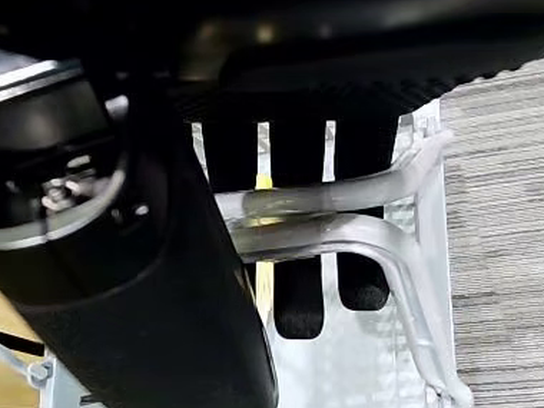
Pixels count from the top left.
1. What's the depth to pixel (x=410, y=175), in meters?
0.096 meters
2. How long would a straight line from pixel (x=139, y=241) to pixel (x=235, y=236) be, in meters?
0.034 meters
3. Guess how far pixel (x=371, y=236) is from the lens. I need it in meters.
0.085 meters
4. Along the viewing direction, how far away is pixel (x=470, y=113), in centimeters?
73.4 centimeters
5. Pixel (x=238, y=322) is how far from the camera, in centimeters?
7.0 centimeters
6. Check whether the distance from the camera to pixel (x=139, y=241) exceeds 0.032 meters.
yep
